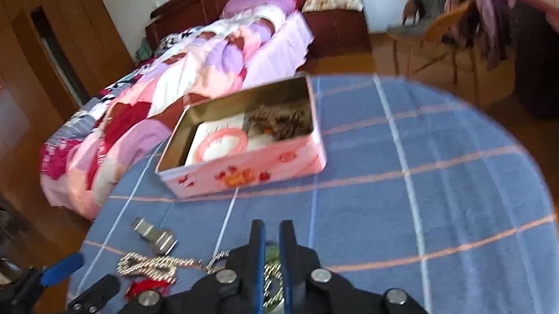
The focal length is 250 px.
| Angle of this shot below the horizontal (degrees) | 38 |
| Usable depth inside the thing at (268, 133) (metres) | 0.042 |
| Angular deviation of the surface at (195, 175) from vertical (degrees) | 2 |
